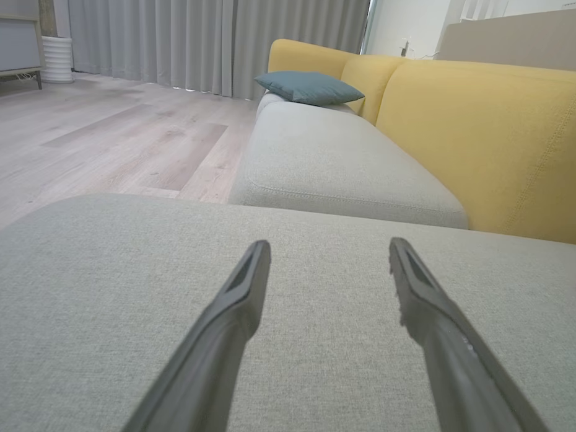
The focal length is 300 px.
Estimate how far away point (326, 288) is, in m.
0.30
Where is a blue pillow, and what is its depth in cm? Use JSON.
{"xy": [309, 87], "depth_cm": 163.2}
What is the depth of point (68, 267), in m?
0.28
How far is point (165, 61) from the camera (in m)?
3.24
